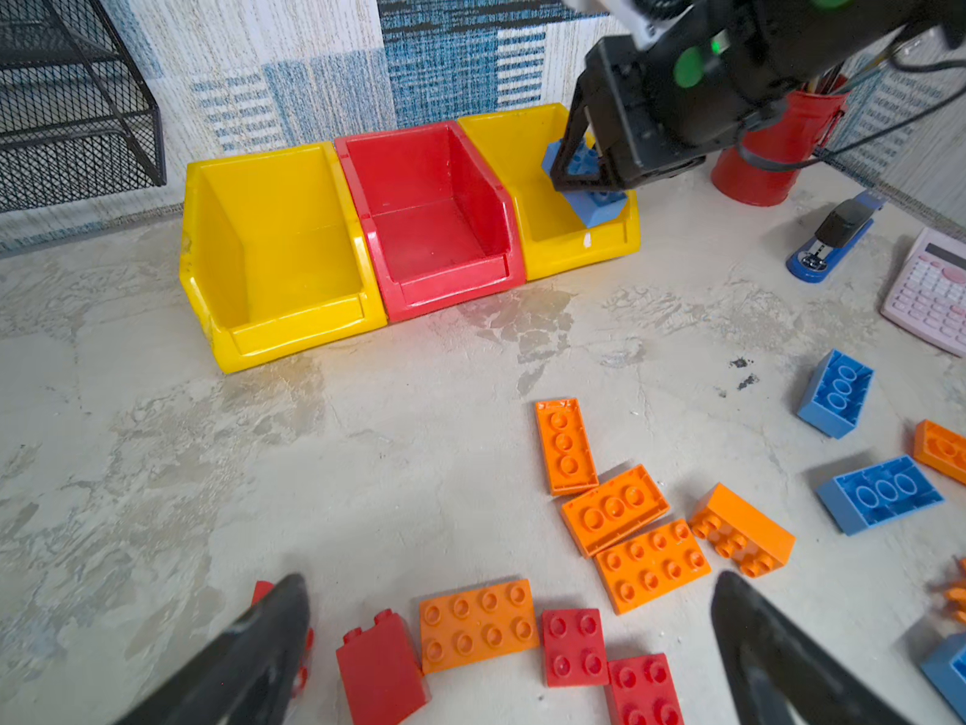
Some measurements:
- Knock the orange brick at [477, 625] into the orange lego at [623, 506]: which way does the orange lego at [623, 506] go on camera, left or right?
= right
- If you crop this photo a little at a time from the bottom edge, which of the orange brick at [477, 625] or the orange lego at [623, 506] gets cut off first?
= the orange brick
